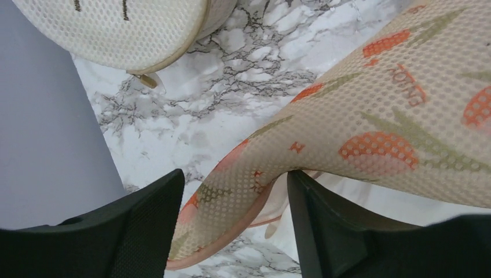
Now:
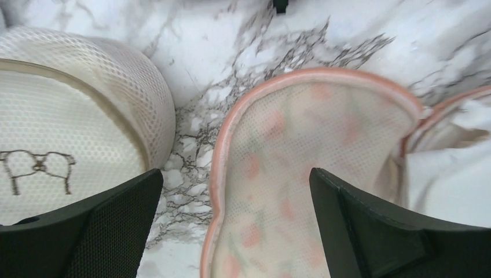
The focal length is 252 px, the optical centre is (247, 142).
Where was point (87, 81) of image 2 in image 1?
out of view
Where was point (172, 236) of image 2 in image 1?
[225, 106]
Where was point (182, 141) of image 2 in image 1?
out of view
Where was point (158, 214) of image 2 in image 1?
[214, 81]
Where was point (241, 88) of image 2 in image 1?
out of view
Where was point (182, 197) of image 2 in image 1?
[241, 63]
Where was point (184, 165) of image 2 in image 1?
[248, 24]
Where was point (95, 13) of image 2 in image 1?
out of view
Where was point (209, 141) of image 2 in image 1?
out of view
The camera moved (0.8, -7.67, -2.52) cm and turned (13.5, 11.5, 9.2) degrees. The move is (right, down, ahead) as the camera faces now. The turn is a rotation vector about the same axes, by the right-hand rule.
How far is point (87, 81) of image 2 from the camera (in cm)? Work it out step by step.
Same point in image 1: out of view, so can't triangulate
Estimated depth ≈ 18.1 cm
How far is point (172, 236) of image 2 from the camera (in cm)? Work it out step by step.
Same point in image 1: (225, 106)
Lens distortion: small
Corrected for the turn = (225, 106) rotated by (-13.5, -11.5, -9.2) degrees = (172, 174)
Parallax in y = 174 - 236 = -62 px
Pixels from centre = 174 - 142 = 32 px
Depth = (focal length × move down - pixels from centre × move ahead) / parallax = (252 × (-7.67) - 32 × (-2.52)) / (-62) = (-1932.84 - (-80.64)) / (-62) = -1852.2 / (-62) = 29.9 cm
